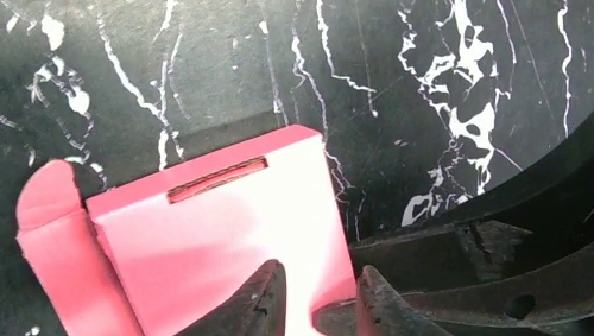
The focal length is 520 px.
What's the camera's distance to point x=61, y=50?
16.9 centimetres
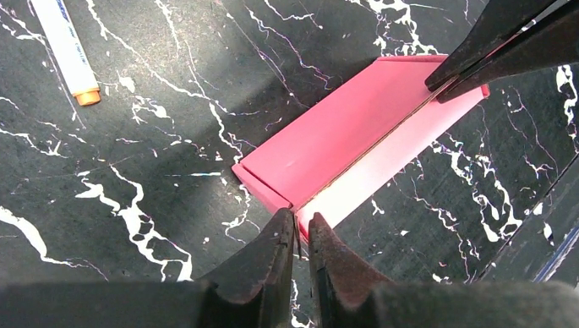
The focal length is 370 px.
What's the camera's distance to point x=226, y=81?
22.0 centimetres
